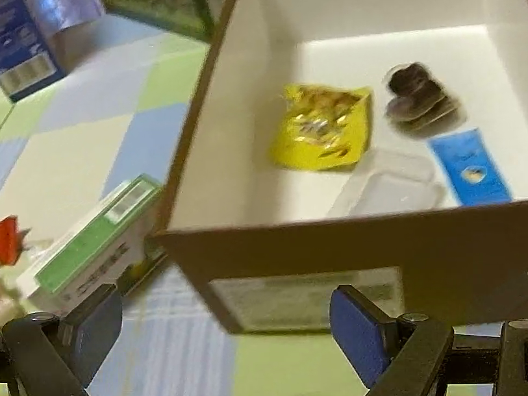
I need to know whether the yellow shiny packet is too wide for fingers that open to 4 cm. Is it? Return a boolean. True
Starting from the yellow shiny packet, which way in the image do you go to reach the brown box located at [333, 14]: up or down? up
